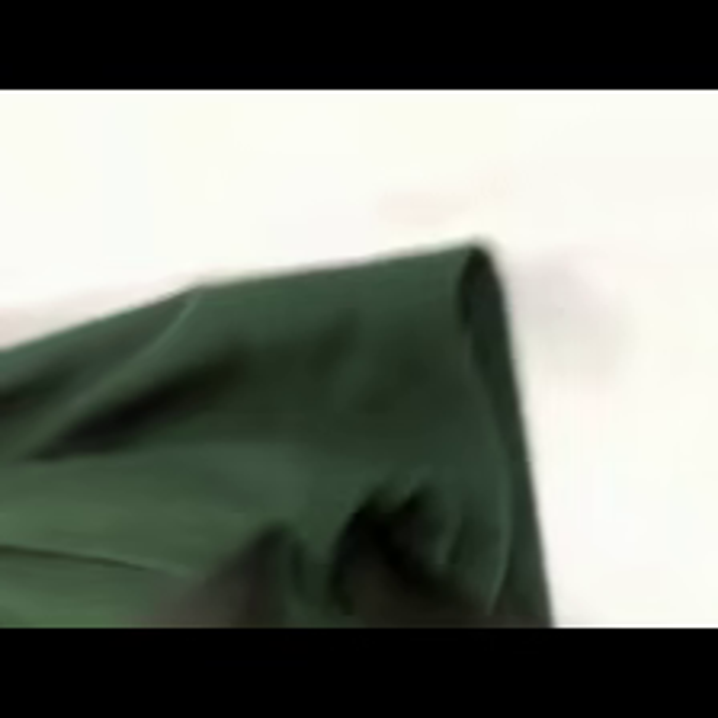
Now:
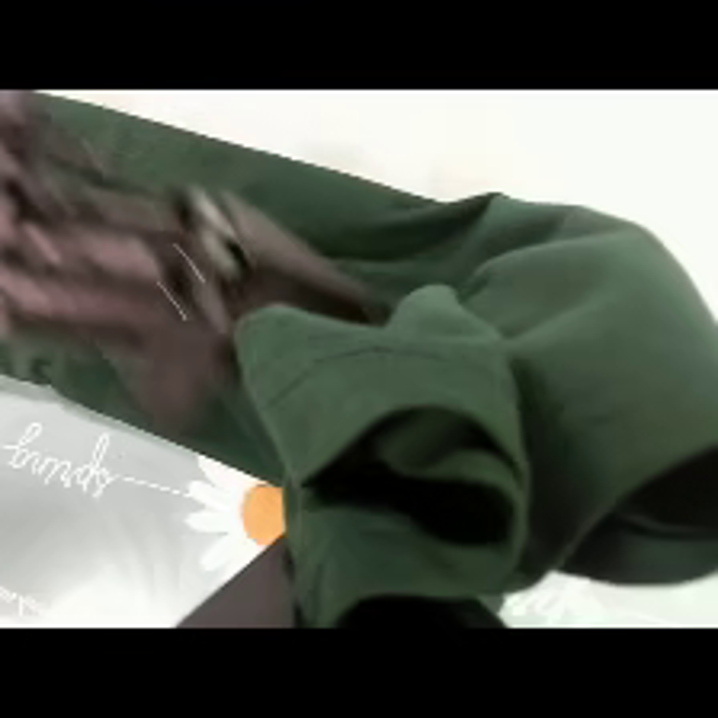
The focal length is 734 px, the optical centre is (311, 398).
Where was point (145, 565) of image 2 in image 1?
out of view
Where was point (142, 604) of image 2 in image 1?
out of view
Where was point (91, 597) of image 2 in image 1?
out of view
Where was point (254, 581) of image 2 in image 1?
on the gripper
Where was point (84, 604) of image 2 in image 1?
out of view
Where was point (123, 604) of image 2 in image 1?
out of view
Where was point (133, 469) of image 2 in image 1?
out of view
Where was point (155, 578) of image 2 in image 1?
out of view
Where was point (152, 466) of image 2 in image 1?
out of view
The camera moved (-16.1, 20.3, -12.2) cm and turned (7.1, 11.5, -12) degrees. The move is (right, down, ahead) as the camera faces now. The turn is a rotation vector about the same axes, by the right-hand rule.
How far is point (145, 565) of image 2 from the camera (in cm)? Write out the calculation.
Match in image 1: out of view, so can't triangulate
Estimated depth ≈ 50.1 cm
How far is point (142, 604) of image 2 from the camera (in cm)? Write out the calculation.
Match in image 1: out of view, so can't triangulate
Estimated depth ≈ 50.5 cm
